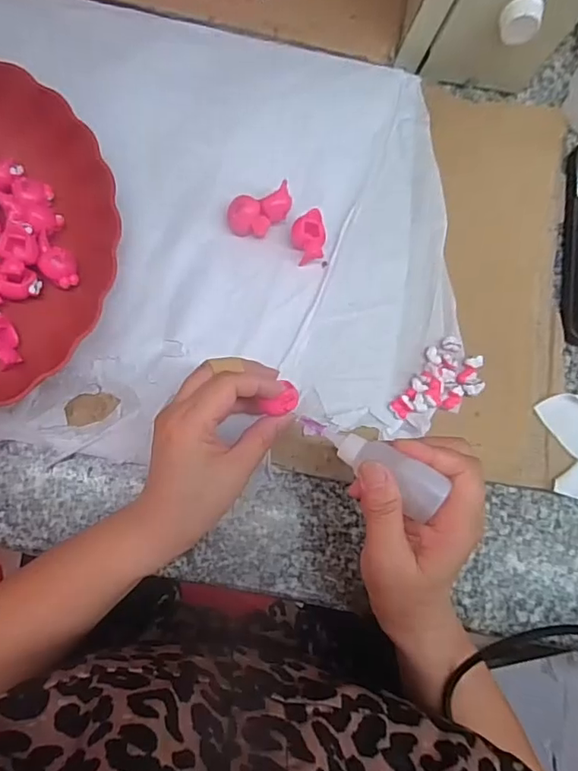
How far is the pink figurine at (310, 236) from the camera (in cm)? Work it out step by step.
Endpoints: (309, 210), (308, 264)
Physical size ≈ 3.9 cm
Size in pixels = √((309 − 308)² + (264 − 210)²) = 54 px
Focal length ≈ 520 px
Depth = focal length × physical size / size in pixels = 520 × 3.9 / 54 = 37.6 cm
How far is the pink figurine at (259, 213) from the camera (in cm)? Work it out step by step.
Endpoints: (227, 224), (292, 203)
Physical size ≈ 4.9 cm
Size in pixels = √((292 − 227)² + (224 − 203)²) = 68 px
Depth = focal length × physical size / size in pixels = 520 × 4.9 / 68 = 37.5 cm
